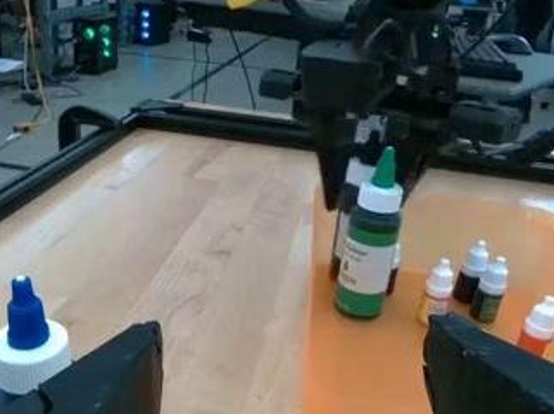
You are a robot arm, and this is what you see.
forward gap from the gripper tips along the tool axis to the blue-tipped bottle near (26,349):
0.072 metres
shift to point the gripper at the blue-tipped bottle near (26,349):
left: 0.084 metres / down: 0.048 metres
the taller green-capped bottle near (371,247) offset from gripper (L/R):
right: 0.078 metres
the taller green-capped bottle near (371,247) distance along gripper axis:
0.249 metres
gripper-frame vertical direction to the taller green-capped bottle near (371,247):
down
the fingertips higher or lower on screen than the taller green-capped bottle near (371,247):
lower
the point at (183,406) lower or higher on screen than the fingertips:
lower
